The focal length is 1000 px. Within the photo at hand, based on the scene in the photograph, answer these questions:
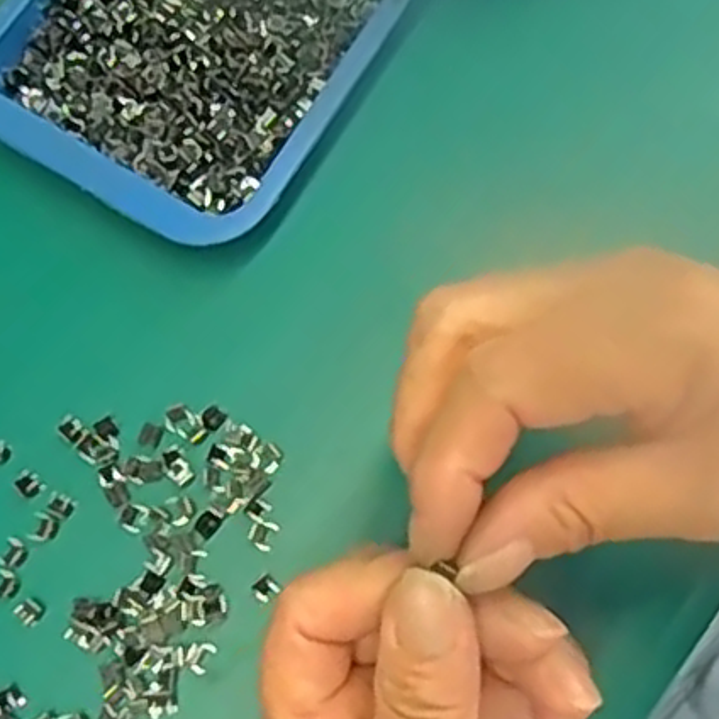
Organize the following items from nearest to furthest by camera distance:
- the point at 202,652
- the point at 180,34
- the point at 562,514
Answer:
1. the point at 562,514
2. the point at 202,652
3. the point at 180,34

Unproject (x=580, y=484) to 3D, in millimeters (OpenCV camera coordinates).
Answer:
(46, 26, 210)

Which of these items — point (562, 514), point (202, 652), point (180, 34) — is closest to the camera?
point (562, 514)

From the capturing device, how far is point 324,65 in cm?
33.1

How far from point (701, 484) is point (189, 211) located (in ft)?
0.586

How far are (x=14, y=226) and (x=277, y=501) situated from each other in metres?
0.133

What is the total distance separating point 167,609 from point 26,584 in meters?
0.045

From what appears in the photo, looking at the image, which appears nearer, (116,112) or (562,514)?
(562,514)

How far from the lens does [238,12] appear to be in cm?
32.6

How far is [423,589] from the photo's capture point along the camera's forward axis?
21.0cm

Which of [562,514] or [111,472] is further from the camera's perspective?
[111,472]

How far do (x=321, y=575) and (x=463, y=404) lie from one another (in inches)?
2.27

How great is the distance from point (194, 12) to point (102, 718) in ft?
0.728

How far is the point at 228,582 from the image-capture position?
0.302 metres

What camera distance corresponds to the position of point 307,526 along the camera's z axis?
30.8cm

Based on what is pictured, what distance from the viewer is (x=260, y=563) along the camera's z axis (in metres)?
0.303

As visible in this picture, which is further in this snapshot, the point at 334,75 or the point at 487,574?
the point at 334,75

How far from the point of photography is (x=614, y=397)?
200 mm

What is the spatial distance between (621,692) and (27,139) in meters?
0.252

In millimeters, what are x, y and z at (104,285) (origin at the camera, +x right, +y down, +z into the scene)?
(-85, -25, 332)

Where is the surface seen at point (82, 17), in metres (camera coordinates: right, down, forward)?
(-0.093, -0.115, 0.334)

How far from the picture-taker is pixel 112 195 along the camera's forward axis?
0.315 meters

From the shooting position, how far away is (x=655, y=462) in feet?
0.682
